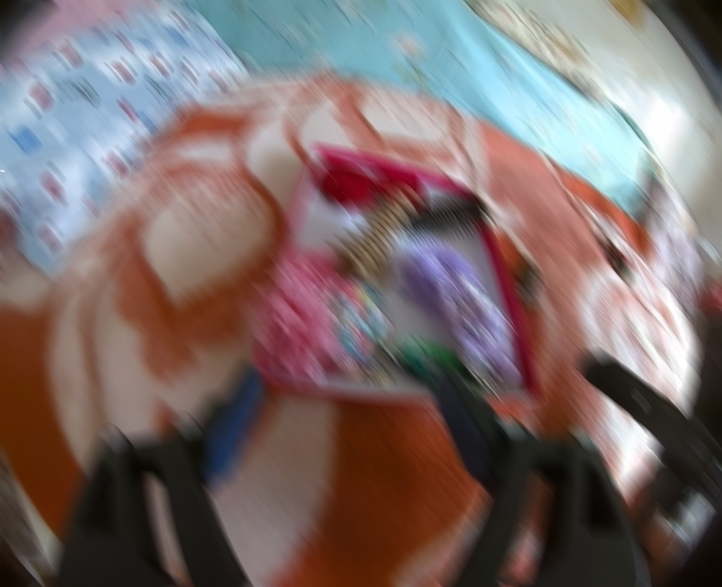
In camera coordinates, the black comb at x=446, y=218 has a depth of 30.7 cm.
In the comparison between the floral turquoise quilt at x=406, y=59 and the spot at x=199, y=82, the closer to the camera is the spot at x=199, y=82.
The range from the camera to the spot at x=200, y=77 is 32.2 cm.
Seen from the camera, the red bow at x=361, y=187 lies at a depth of 29.8 cm.
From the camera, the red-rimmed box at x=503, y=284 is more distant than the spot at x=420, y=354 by 5.5 cm.
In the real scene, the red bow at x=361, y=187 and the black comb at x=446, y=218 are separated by 10.8 cm, point to point.
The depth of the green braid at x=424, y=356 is 19.7 cm.
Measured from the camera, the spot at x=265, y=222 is 25.9 cm away.
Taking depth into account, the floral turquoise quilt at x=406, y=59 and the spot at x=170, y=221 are 53.1 cm apart.
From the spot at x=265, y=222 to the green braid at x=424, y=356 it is 19.1 cm.
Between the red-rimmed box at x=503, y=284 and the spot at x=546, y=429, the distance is 15.1 cm.
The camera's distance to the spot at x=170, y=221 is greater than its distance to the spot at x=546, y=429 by 5.1 cm.
